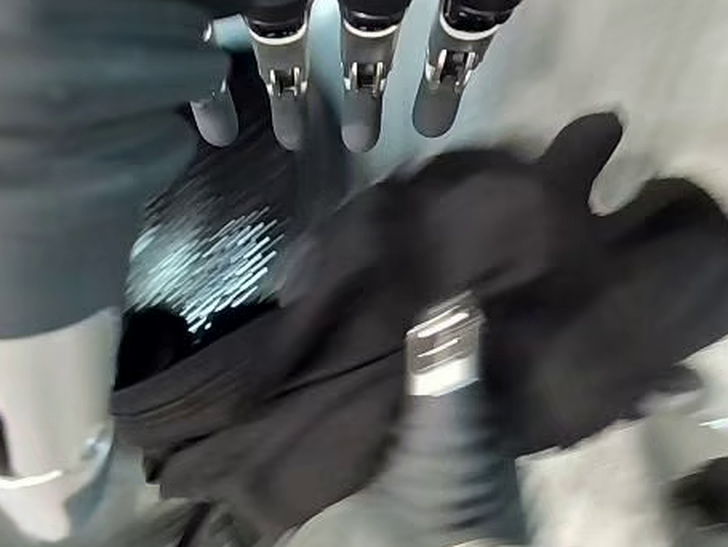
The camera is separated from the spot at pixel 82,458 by 9cm.
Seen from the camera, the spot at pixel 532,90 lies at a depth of 62cm.
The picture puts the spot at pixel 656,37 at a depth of 55cm.
